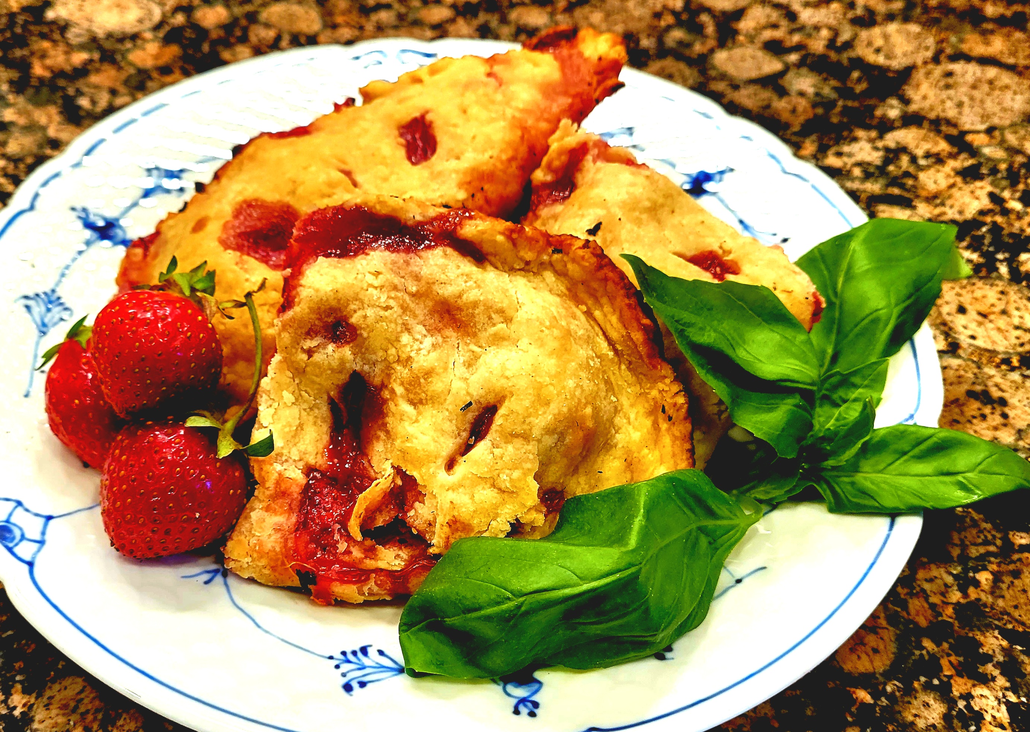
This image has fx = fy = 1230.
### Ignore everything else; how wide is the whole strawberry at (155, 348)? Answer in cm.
3.0

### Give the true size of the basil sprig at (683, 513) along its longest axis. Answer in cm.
15.4

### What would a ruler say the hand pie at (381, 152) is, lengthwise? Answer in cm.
14.4

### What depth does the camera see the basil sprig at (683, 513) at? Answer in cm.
25.8

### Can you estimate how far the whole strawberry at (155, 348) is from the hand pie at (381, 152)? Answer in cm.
8.4

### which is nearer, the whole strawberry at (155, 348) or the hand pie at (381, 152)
whole strawberry

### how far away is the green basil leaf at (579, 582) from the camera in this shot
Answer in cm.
24.4

